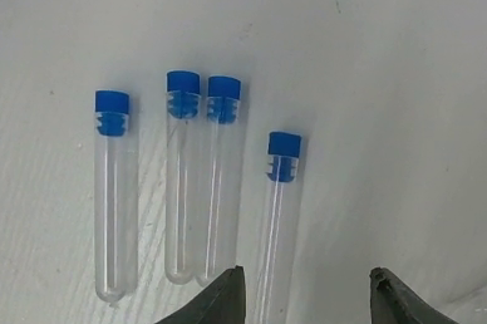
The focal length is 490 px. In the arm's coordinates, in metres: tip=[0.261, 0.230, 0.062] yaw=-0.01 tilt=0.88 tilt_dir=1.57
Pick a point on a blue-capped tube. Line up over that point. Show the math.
Blue-capped tube: pixel (281, 205)
Going straight down, the gripper lands at: (310, 262)
Gap right in the image ~ -0.012 m
Gap up in the image ~ 0.023 m
Image right, in the arm's axes = (cos(yaw), sin(yaw)) = (cos(-0.01), sin(-0.01)) = (1.000, -0.010)
Image up, in the arm's axes = (-sin(yaw), cos(yaw)) = (0.010, 1.000)
Move = gap right * image right + gap up * image up = -0.012 * (1.000, -0.010) + 0.023 * (0.010, 1.000) = (-0.012, 0.023) m
New position = tip + move = (0.261, 0.230) + (-0.012, 0.023) = (0.249, 0.253) m
Distance to move = sqrt((-0.012)**2 + 0.023**2) = 0.026 m
Lined up before moving (within 0.02 m)? 0.026 >= 0.02, so no
